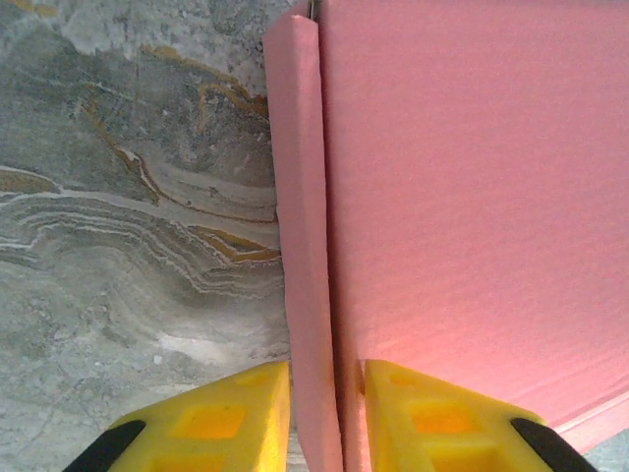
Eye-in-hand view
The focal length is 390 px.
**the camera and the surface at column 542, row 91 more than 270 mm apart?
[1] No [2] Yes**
[1] No

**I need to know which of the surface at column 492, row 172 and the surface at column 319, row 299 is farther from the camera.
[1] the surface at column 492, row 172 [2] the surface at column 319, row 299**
[1] the surface at column 492, row 172

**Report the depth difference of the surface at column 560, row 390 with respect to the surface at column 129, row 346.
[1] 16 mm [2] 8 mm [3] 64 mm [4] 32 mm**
[3] 64 mm

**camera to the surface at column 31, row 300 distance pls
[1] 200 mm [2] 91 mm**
[2] 91 mm

